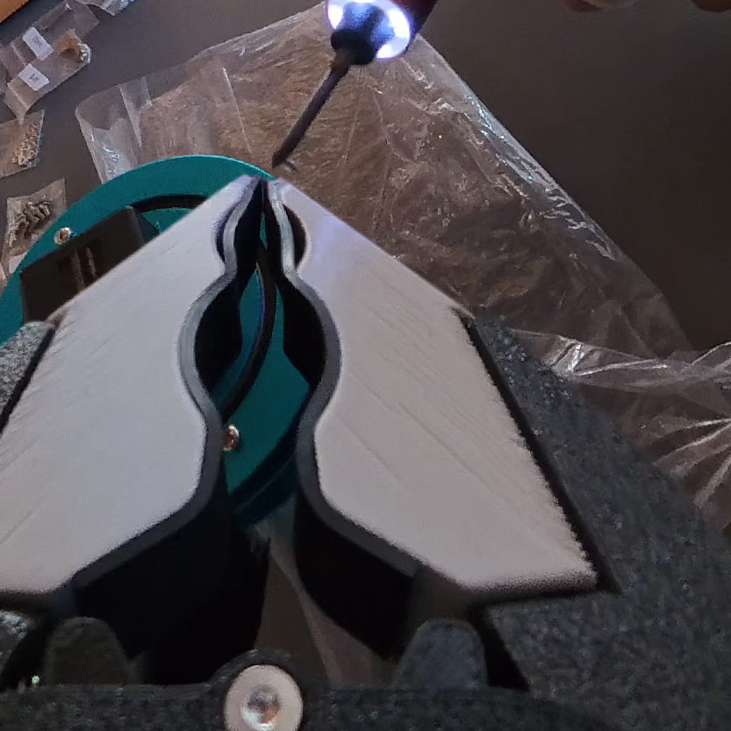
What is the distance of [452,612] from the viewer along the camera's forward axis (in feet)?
0.228

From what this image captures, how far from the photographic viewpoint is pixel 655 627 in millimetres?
69

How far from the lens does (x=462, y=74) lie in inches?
11.40

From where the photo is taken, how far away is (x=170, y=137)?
318 mm

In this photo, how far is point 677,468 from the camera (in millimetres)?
221

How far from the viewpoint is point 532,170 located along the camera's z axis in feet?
0.873

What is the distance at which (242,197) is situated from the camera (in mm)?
120

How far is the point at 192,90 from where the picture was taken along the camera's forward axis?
32.5 cm
